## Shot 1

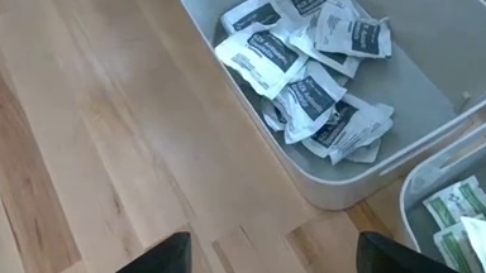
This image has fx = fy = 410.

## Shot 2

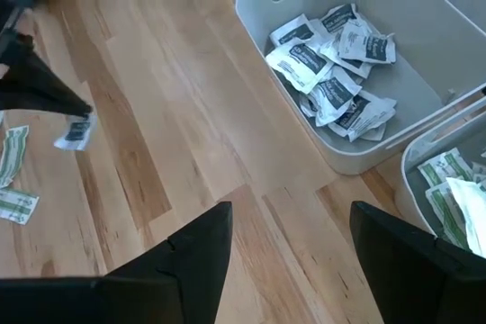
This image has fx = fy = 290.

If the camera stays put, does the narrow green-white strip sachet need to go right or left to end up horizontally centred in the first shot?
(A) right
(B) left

B

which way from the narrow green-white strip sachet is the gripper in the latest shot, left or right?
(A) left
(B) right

B

